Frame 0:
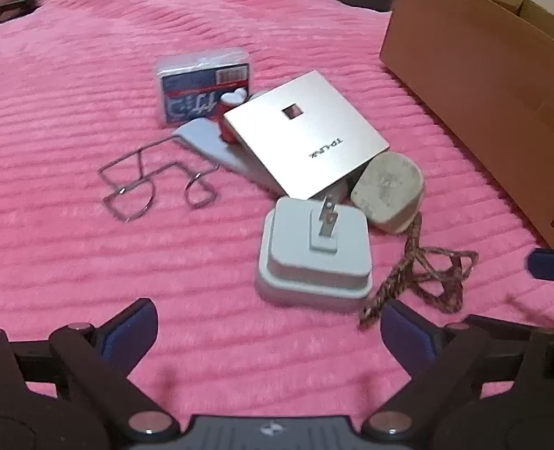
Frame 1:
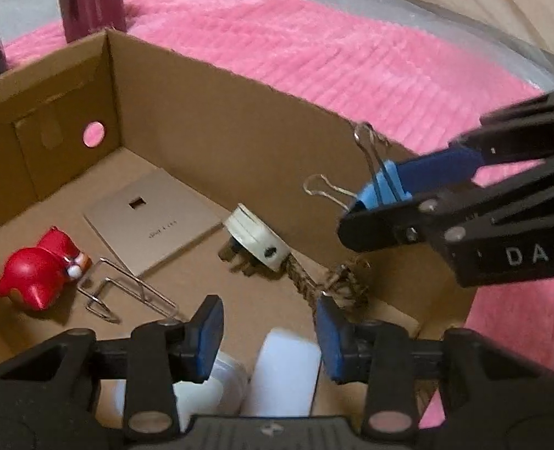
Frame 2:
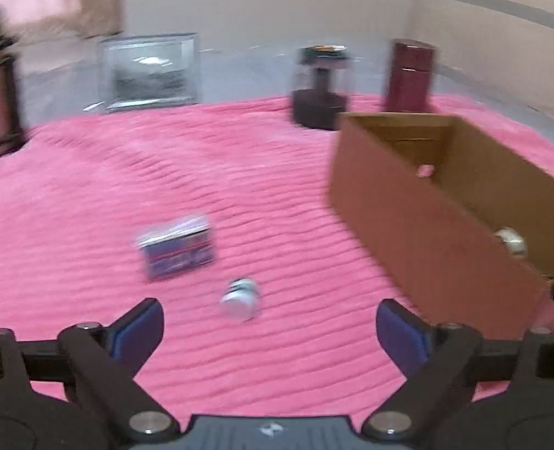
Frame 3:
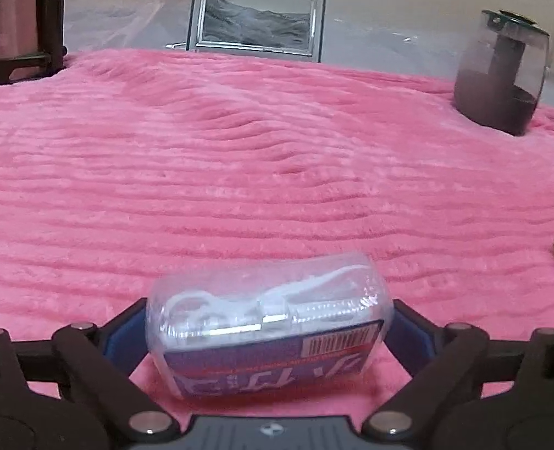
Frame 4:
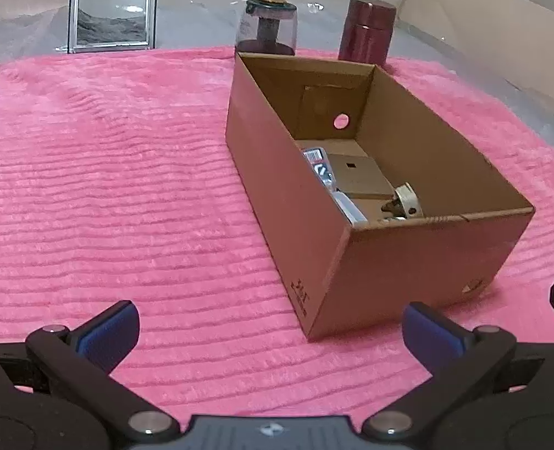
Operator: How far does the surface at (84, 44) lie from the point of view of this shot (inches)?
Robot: 32.3 in.
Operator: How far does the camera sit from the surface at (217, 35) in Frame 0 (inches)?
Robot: 18.1 in.
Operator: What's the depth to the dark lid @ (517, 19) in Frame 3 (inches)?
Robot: 16.8 in.
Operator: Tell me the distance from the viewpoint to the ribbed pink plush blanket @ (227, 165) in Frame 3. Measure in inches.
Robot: 11.8 in.
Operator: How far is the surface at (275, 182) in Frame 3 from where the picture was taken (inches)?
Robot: 11.4 in.
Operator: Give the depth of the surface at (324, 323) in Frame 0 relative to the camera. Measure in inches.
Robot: 8.6 in.
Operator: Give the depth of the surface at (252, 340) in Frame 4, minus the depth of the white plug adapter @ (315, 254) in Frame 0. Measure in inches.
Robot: 5.0 in.
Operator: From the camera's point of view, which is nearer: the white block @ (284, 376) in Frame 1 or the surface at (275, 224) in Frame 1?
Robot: The white block @ (284, 376) in Frame 1.
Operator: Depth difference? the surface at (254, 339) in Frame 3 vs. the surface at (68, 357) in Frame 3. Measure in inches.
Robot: 1.6 in.
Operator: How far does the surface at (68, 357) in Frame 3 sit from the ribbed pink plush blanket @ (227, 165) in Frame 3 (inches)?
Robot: 9.2 in.
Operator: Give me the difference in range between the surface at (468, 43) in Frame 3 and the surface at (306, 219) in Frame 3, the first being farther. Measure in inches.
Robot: 8.6 in.
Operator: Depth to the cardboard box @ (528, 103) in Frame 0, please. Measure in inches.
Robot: 10.2 in.
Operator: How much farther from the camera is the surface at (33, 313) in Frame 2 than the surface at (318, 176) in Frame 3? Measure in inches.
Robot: 3.0 in.
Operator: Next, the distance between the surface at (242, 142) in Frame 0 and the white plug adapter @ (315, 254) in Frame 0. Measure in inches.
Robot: 4.3 in.
